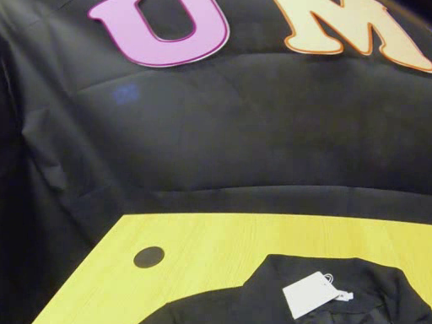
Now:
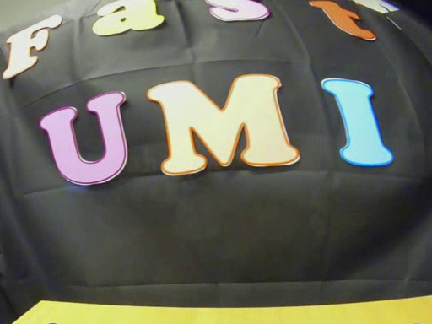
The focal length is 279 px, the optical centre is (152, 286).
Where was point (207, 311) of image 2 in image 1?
[370, 223]
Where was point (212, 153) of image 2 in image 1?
[346, 39]
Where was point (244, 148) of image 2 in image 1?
[379, 43]
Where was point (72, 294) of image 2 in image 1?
[158, 202]
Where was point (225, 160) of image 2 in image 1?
[364, 49]
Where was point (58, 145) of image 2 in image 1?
[121, 30]
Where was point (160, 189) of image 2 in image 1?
[281, 69]
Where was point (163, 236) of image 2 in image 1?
[289, 126]
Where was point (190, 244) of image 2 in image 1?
[325, 138]
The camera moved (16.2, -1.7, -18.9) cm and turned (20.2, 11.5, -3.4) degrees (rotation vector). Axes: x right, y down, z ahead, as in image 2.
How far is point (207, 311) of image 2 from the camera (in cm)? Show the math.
In image 1: (370, 223)
Lens distortion: too large to triangulate
Depth: about 60.9 cm
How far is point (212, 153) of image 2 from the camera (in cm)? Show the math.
In image 1: (346, 39)
Lens distortion: too large to triangulate
Depth: about 60.8 cm
